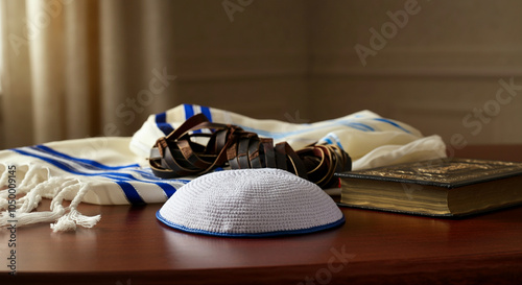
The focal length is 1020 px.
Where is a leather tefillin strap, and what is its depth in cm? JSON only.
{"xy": [241, 153], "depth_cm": 111.3}
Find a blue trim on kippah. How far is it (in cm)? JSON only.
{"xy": [250, 235], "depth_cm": 90.6}
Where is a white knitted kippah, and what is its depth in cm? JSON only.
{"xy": [251, 206], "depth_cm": 91.0}
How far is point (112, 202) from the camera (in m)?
1.08
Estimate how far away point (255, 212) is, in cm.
91.1
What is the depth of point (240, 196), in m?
0.91
